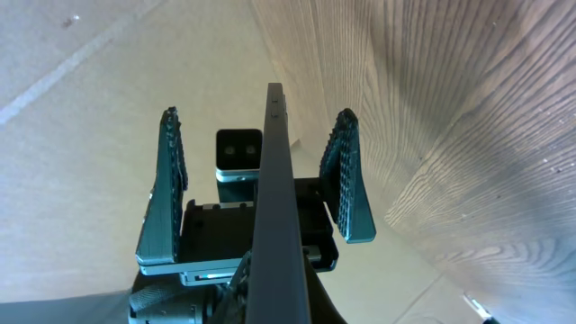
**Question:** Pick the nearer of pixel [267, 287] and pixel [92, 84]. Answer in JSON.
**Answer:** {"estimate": "pixel [267, 287]"}

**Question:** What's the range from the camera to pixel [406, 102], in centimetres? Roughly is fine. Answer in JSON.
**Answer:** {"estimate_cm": 36}

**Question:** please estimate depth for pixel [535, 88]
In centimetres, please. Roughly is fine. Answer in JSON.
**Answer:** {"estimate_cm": 22}

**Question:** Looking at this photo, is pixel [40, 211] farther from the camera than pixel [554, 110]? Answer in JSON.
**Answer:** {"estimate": true}

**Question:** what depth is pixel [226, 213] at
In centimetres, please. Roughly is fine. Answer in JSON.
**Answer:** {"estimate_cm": 20}

